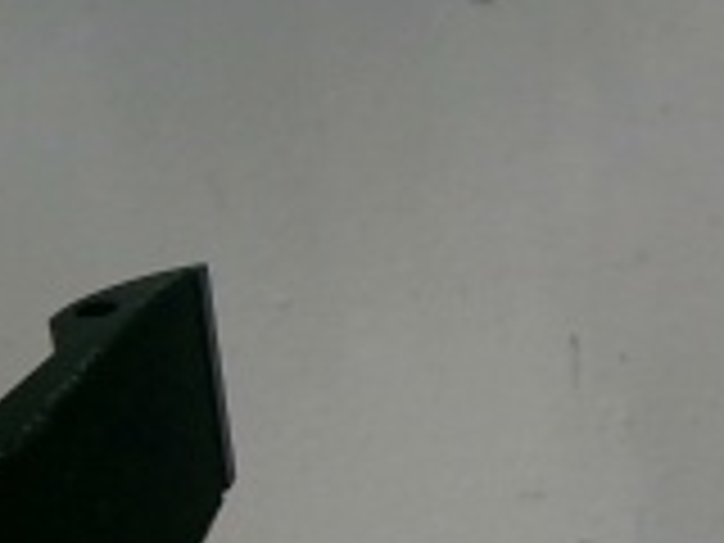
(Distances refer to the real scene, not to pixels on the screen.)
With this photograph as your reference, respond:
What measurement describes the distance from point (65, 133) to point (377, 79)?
0.074 m

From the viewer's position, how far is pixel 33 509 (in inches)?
2.90

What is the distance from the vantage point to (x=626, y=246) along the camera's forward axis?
0.229 m

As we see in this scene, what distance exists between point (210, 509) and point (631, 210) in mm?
151

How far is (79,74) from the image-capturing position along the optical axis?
0.788 ft

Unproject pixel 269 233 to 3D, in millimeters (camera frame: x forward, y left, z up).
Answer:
(244, 21, 9)

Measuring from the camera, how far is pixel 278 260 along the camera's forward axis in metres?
0.246

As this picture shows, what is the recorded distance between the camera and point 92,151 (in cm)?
24.6

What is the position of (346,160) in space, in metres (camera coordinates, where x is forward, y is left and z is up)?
(0.235, 0.003, 0.026)

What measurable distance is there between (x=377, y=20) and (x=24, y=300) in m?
0.112

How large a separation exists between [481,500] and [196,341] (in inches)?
6.80

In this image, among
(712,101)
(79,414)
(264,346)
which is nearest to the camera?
(79,414)

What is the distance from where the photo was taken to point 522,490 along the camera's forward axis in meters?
0.256

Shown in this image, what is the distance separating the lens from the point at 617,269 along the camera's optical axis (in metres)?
0.231

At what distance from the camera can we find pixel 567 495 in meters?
0.254

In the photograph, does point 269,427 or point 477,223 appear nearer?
point 477,223

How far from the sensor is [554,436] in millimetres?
249

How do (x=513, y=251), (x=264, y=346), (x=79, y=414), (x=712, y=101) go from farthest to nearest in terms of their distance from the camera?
(x=264, y=346), (x=513, y=251), (x=712, y=101), (x=79, y=414)

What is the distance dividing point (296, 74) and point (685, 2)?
0.294ft

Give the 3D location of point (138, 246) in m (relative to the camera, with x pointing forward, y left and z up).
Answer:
(0.252, 0.052, 0.006)

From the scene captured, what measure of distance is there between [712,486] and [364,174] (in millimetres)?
120

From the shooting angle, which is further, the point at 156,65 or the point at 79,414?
the point at 156,65
